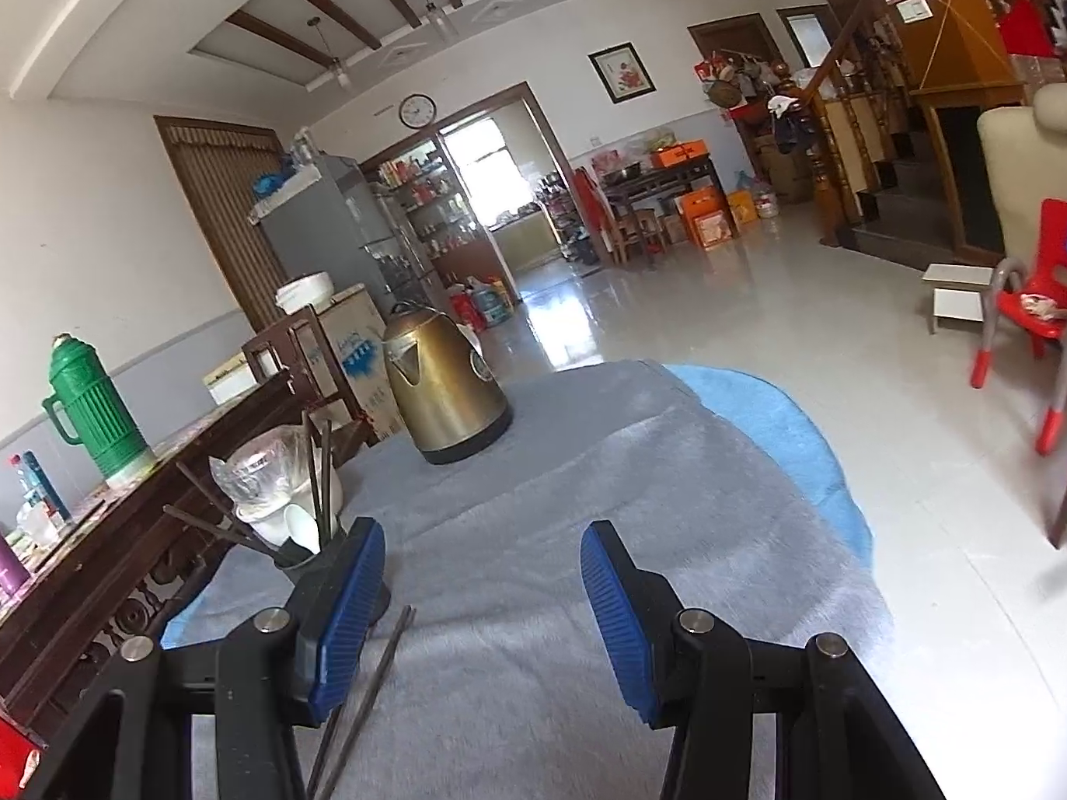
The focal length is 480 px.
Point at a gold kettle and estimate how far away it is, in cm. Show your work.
Location: (450, 399)
Edge pixels: (408, 313), (476, 452)
Apparent size = √((476 − 408)² + (452 − 313)²) = 155 px
True size ≈ 22.1 cm
Depth = focal length × true size ÷ apparent size = 480 × 22.1 ÷ 155 = 68.4 cm
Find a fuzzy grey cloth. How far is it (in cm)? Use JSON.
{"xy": [501, 743], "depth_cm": 26.0}
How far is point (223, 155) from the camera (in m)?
2.749
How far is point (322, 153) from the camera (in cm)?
281.9
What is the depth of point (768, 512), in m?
0.314
